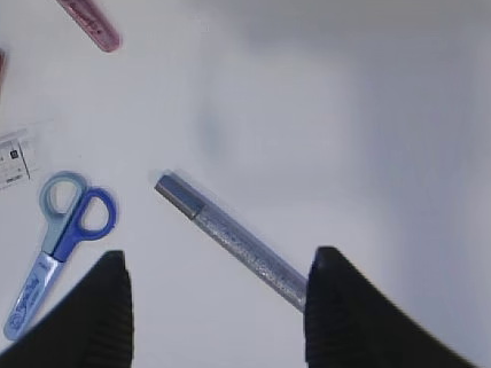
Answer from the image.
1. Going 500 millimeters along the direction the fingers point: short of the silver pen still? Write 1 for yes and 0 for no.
0
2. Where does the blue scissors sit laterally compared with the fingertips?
Left 95 millimeters.
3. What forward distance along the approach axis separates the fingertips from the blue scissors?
222 millimeters.
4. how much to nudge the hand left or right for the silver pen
Right 22 millimeters.
